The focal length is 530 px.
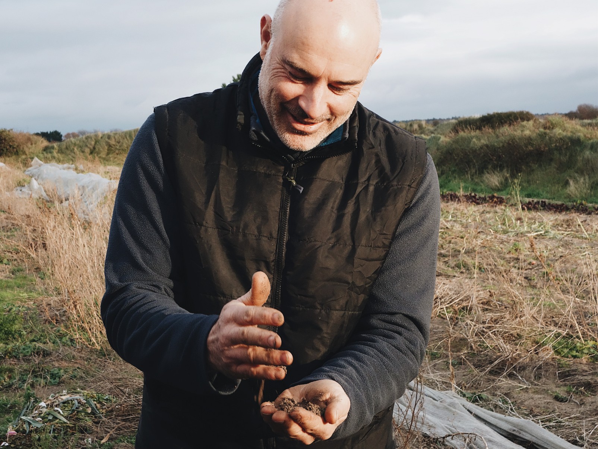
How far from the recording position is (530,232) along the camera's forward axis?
805 cm

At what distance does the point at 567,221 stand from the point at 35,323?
8289 millimetres

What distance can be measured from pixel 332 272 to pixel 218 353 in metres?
0.56

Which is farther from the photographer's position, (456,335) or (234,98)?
(456,335)

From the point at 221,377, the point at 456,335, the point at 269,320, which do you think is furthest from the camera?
the point at 456,335

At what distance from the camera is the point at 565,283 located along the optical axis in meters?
5.40

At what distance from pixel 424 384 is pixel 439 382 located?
0.60 feet

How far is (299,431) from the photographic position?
135 centimetres

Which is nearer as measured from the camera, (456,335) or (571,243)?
(456,335)

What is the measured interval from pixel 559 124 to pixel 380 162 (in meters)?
20.2

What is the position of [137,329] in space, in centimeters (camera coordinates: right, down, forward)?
(-50, 32, 163)

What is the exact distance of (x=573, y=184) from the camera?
15320 mm

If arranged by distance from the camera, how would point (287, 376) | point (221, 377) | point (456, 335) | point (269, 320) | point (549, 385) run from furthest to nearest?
1. point (456, 335)
2. point (549, 385)
3. point (287, 376)
4. point (221, 377)
5. point (269, 320)

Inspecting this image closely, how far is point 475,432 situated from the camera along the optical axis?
3.09 meters

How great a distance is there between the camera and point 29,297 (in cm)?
592

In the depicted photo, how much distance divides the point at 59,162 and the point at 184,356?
84.2 feet

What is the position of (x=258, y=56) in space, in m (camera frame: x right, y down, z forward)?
(-0.16, -0.64, 2.04)

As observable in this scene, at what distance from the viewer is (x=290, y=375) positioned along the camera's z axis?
1.83 metres

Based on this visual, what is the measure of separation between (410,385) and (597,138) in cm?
1657

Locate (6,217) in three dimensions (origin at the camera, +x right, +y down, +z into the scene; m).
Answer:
(-5.29, -0.12, 9.64)

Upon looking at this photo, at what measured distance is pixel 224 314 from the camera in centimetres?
137

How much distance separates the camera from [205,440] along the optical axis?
5.91 feet

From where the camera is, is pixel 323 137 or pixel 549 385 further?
pixel 549 385
